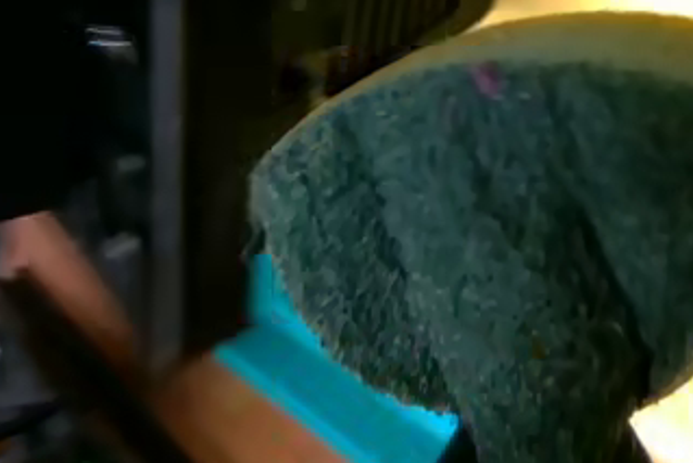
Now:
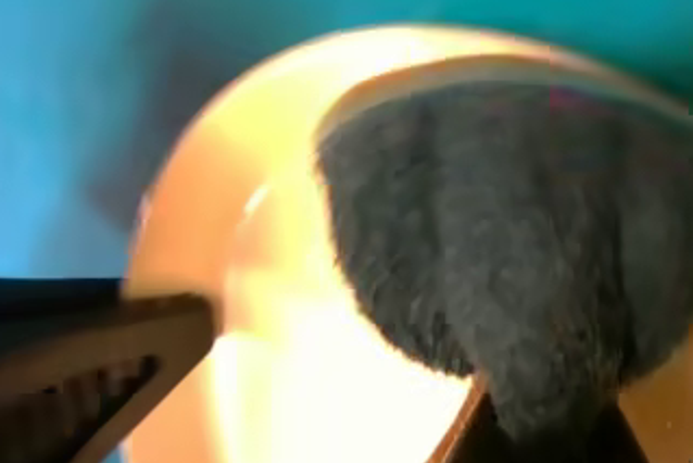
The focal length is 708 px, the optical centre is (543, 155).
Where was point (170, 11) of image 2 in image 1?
out of view
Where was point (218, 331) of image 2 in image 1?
[498, 5]
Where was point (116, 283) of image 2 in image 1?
out of view
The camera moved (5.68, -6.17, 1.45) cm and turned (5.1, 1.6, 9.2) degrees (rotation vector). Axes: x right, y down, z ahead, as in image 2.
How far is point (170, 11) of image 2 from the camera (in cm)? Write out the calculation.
Match in image 1: out of view, so can't triangulate
Estimated depth: about 17.1 cm
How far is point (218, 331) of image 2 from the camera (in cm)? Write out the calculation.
Match in image 1: (498, 5)
Lens distortion: small
With the camera's turn undone = (498, 5) rotated by (-5.1, -1.6, -9.2) degrees = (461, 80)
Disparity in y = 80 - 331 = -251 px
Pixels from centre = 80 - 155 = -75 px
Depth = (focal length * move down - pixels from centre * move ahead) / disparity = (708 * (-6.17) - (-75) * 1.45) / (-251) = (-4368.36 - (-108.75)) / (-251) = -4259.61 / (-251) = 17.0 cm
